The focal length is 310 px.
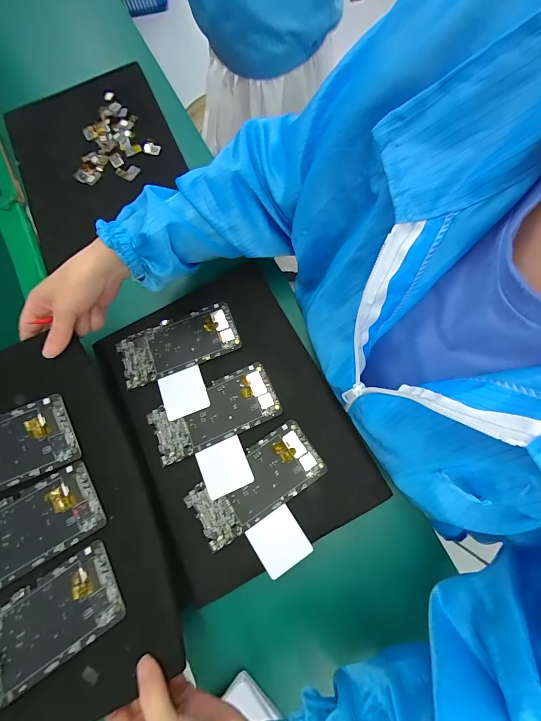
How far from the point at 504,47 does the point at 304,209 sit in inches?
6.38

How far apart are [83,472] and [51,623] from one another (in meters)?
0.129

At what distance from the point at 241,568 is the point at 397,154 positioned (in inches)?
15.75

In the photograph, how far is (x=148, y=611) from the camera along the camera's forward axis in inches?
11.19

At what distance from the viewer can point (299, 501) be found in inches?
13.94

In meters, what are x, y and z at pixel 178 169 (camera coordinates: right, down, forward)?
(-0.157, -0.325, 0.533)

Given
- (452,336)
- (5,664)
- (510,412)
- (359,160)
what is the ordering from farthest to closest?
(5,664)
(359,160)
(452,336)
(510,412)

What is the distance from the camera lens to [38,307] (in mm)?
320

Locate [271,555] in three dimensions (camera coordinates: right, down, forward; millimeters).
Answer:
(1, 213, 340)

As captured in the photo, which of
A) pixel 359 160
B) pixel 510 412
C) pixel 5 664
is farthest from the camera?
pixel 5 664

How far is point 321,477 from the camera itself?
361 mm

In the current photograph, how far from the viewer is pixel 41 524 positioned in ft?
1.025

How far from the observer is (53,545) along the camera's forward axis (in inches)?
12.11

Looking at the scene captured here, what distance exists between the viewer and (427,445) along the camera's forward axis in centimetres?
23.5

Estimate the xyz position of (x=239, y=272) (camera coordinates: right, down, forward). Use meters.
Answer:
(-0.042, -0.120, 0.424)

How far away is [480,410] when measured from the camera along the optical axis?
0.175 meters

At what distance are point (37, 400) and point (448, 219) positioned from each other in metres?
0.398

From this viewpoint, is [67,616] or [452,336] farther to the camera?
[67,616]

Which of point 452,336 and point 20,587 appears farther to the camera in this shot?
point 20,587

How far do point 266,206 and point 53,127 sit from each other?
0.489 metres

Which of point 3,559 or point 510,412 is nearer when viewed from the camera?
point 510,412

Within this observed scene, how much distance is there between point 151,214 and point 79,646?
1.306 feet

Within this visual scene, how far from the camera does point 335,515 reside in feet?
1.152
